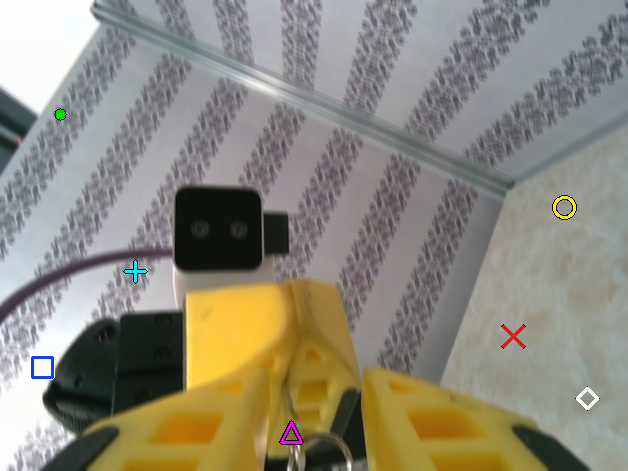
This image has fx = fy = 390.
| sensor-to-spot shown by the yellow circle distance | 541 millimeters |
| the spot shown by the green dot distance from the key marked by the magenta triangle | 920 millimeters |
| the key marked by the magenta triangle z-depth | 115 millimeters |
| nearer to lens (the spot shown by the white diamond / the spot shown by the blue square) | the spot shown by the white diamond |
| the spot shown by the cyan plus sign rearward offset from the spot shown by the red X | 225 millimeters |
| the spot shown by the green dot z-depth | 800 millimeters |
